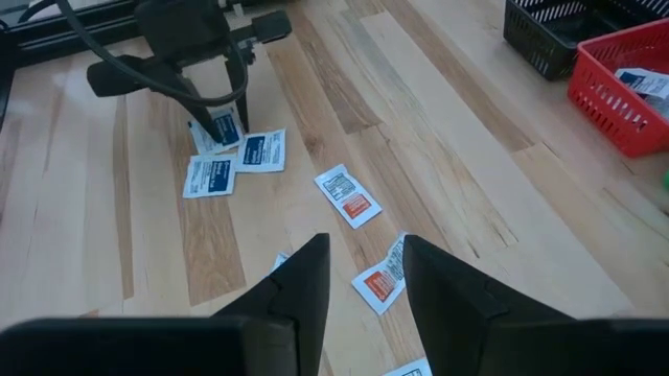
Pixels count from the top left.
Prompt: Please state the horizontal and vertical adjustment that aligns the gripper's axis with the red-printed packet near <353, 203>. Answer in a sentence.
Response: The sideways and vertical offset from the gripper's axis to the red-printed packet near <353, 203> is 0.2 in right and 2.5 in down.

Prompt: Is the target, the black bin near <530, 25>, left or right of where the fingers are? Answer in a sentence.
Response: The black bin near <530, 25> lies to the gripper's right.

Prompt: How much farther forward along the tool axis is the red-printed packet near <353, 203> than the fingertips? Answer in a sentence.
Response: Along the gripper's pointing direction, the red-printed packet near <353, 203> lies ahead of the fingertips by 7.2 in.

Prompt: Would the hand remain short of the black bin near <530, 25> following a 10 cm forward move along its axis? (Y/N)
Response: Y

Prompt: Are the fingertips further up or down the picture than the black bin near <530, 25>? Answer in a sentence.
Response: In the picture, the fingertips appear further down.

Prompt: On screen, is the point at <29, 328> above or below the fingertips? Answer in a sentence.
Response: In the frame, the point at <29, 328> is below the fingertips.

